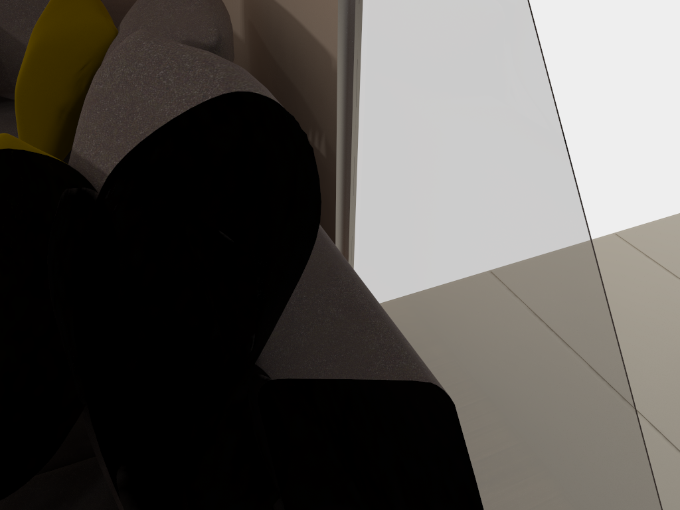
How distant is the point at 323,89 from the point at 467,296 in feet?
2.30

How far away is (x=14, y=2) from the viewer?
1970mm

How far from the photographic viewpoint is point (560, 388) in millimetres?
1014

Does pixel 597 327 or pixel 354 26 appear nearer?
pixel 597 327

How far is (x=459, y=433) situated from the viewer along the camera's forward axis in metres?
0.88

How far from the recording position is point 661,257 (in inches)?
93.6

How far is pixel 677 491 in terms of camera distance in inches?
61.2

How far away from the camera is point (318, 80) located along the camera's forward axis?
1584 millimetres

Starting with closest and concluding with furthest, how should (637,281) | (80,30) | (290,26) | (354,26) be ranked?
(354,26)
(80,30)
(290,26)
(637,281)

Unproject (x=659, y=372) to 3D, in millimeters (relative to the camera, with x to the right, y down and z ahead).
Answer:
(1023, 376, 1888)

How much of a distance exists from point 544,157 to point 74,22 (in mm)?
1320

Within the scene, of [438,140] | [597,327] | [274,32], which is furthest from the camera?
[274,32]

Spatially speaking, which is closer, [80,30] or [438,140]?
[438,140]

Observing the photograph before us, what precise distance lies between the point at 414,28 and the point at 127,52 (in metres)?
0.54

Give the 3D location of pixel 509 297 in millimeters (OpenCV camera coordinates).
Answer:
(313, 79, 1088)

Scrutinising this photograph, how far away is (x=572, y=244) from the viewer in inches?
35.5

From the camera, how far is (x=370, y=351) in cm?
91

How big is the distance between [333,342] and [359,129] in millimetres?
748

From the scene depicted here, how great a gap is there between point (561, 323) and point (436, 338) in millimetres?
456

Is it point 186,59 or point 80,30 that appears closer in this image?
point 186,59

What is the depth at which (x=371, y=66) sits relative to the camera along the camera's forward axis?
4.49 ft

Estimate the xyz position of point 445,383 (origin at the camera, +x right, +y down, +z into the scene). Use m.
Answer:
(0.25, 0.31, 1.41)

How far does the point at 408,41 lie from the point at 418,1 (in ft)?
0.28
